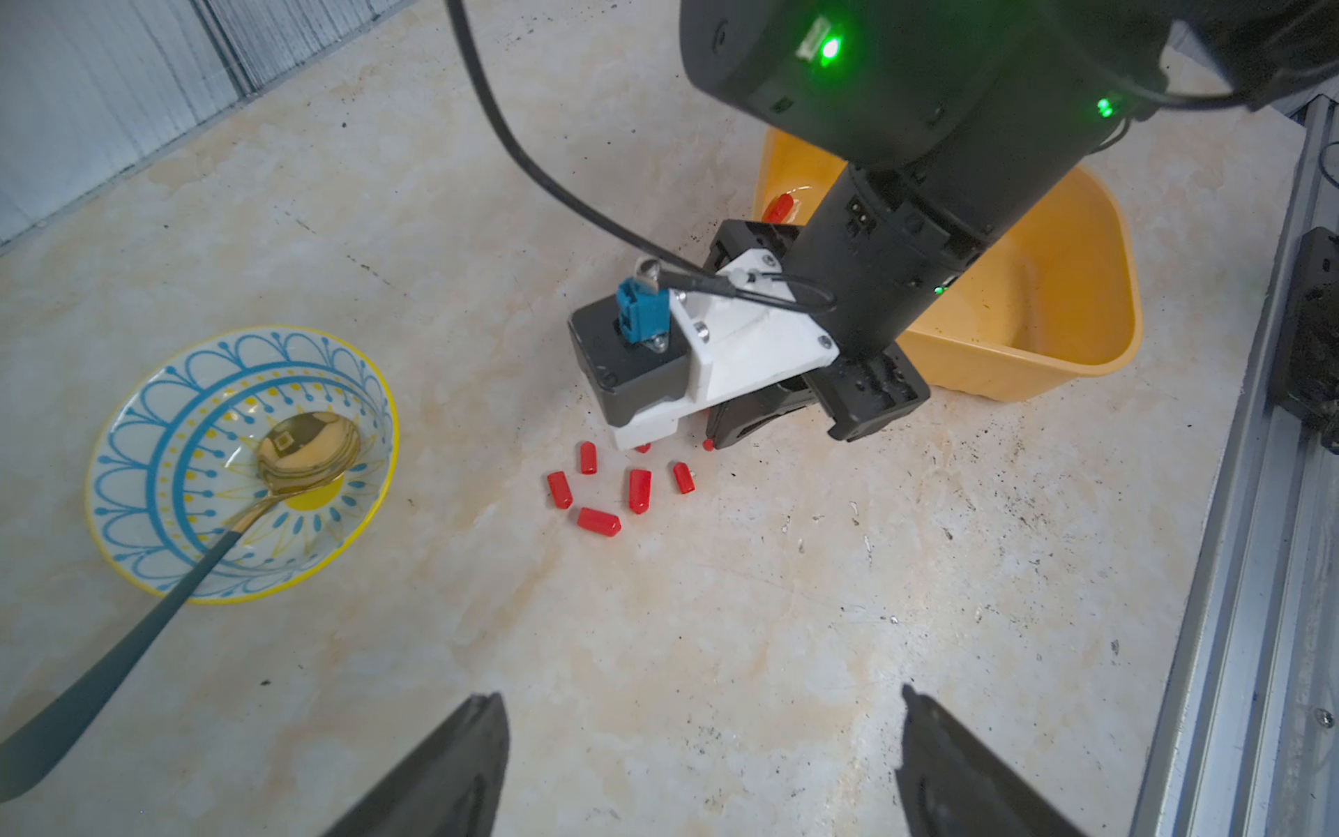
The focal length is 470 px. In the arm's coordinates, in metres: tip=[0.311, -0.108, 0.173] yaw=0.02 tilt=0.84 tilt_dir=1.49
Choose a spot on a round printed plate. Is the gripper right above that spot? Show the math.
Round printed plate: pixel (174, 478)
Spot straight below the gripper: (652, 659)
Gap right in the image ≈ -0.223 m
Gap up in the image ≈ 0.076 m
Image right, in the arm's axes = (cos(yaw), sin(yaw)) = (cos(0.02), sin(0.02)) = (1.000, 0.020)
Image up, in the arm's axes = (-sin(yaw), cos(yaw)) = (-0.020, 1.000)
Move = gap right * image right + gap up * image up = -0.223 * (1.000, 0.020) + 0.076 * (-0.020, 1.000) = (-0.225, 0.072) m
Target = tip + move = (0.311, -0.108) + (-0.225, 0.072) = (0.086, -0.036) m
Distance to move = sqrt((-0.225)^2 + 0.072^2) = 0.236 m
Lined up (within 0.02 m)? 0.236 >= 0.02, so no
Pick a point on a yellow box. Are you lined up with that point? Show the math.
Yellow box: pixel (1039, 321)
Spot straight below the gripper: (652, 659)
Gap right in the image ≈ 0.281 m
Gap up in the image ≈ 0.211 m
Image right, in the arm's axes = (cos(yaw), sin(yaw)) = (cos(0.02), sin(0.02)) = (1.000, 0.020)
Image up, in the arm's axes = (-sin(yaw), cos(yaw)) = (-0.020, 1.000)
Move = gap right * image right + gap up * image up = 0.281 * (1.000, 0.020) + 0.211 * (-0.020, 1.000) = (0.277, 0.217) m
Target = tip + move = (0.311, -0.108) + (0.277, 0.217) = (0.588, 0.109) m
Distance to move = sqrt(0.277^2 + 0.217^2) = 0.352 m
Lined up (within 0.02 m)? 0.352 >= 0.02, so no
